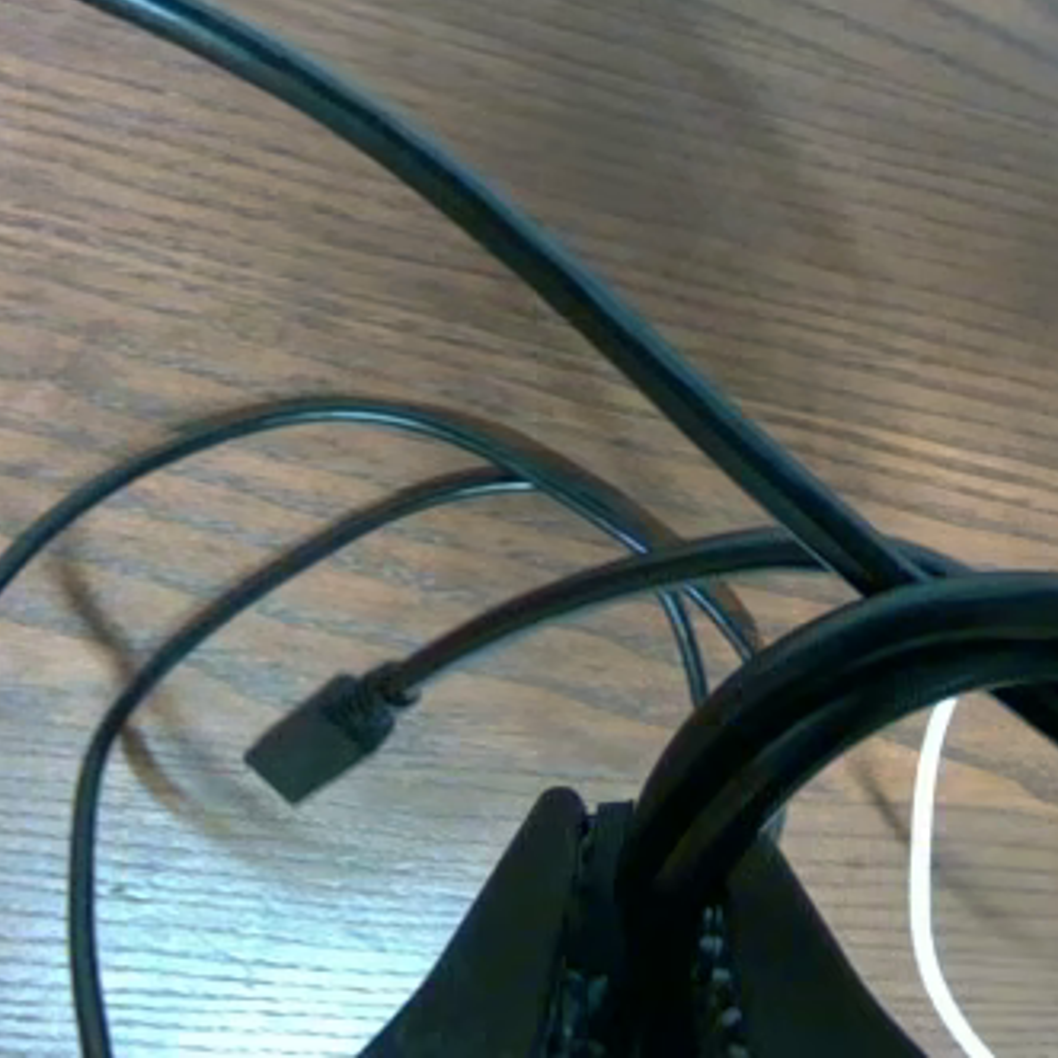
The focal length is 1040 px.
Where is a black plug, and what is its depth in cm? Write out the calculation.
Location: (330, 733)
Edges: (270, 781), (378, 695)
Size in the image = √((378 − 270)² + (781 − 695)²) = 138 px
True size ≈ 2.9 cm
Depth = focal length × true size ÷ size in the image = 1040 × 2.9 ÷ 138 = 21.9 cm
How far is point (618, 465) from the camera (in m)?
0.250
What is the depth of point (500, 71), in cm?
25.3
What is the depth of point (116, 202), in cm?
22.7
